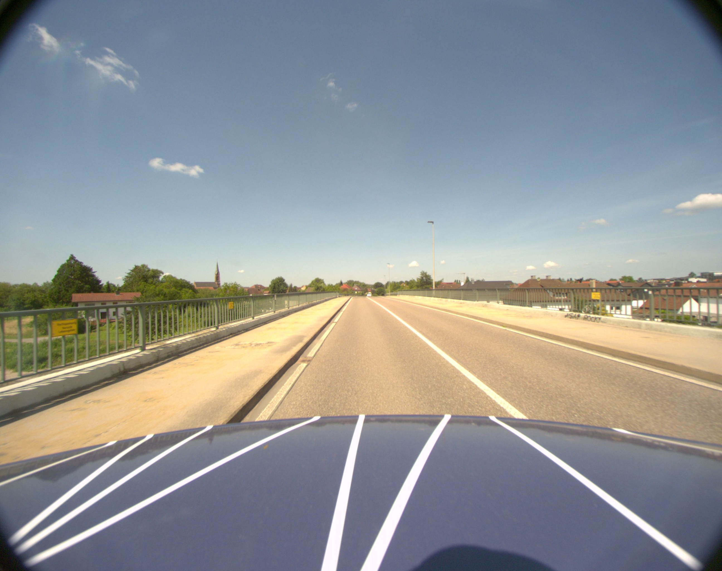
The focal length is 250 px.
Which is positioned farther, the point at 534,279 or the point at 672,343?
the point at 534,279

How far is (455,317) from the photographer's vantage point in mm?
12891

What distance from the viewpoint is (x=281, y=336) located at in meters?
8.27

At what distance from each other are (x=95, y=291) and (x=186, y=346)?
107012mm

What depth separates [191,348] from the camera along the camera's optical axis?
594 cm

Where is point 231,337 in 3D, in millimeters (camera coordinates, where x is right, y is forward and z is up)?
(-3983, 7700, -1500)

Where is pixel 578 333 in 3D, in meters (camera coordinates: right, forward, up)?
(6.31, 7.40, -1.30)

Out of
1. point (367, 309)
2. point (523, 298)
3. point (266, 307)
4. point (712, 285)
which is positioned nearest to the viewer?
point (266, 307)

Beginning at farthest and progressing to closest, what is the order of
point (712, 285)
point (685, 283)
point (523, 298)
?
point (685, 283) → point (712, 285) → point (523, 298)

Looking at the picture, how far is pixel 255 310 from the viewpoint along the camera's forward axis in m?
9.96

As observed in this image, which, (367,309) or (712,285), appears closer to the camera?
(367,309)

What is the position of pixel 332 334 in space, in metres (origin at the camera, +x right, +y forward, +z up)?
(-1.08, 9.13, -1.67)

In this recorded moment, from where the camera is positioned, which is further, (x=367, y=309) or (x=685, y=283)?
(x=685, y=283)

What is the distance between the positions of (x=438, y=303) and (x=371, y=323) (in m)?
11.2

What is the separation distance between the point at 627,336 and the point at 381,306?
1643cm

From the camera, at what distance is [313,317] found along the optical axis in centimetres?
1308

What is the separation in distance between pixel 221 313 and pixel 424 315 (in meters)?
10.1

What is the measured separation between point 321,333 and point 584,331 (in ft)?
27.3

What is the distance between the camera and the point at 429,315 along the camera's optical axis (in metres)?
14.2

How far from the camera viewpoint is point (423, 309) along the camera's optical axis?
1820 cm

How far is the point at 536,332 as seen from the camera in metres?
7.67

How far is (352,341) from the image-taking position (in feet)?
25.5

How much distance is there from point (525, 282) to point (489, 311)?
143 feet
